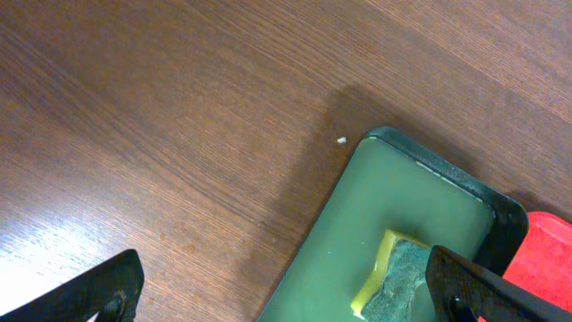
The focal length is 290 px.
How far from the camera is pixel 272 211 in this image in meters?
0.308

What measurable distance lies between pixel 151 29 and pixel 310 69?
17.3 cm

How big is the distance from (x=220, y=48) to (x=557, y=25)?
1.234 feet

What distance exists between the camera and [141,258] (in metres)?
0.303

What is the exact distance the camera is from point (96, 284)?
74mm

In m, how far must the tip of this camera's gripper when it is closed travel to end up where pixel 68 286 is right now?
0.058

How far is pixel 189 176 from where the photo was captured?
30.5 centimetres

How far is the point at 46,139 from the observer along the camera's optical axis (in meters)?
0.298

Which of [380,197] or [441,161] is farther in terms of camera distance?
[380,197]

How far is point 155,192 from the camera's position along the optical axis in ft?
0.995

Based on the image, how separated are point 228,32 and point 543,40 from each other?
0.351 m

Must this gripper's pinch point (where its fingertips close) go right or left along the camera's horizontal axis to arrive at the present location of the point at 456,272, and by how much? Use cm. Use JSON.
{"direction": "right", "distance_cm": 4.8}

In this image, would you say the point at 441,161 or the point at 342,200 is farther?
the point at 342,200

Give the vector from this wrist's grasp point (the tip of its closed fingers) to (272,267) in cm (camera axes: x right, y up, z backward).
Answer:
(-1.4, -7.9, -21.3)

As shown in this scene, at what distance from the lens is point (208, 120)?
1.002ft

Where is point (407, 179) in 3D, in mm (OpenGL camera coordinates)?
(130, -19, -311)

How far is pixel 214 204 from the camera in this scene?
0.306m

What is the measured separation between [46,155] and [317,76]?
0.968ft

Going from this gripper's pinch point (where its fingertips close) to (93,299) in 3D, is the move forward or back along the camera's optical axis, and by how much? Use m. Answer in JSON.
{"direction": "back", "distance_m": 0.022}

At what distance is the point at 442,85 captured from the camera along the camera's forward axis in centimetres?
31.6

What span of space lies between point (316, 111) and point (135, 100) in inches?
7.52

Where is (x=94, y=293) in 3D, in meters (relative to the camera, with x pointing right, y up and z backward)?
(-0.049, -0.034, -0.074)

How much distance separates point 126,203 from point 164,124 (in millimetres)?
91

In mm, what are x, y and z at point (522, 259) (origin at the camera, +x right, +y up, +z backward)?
(261, -109, -318)
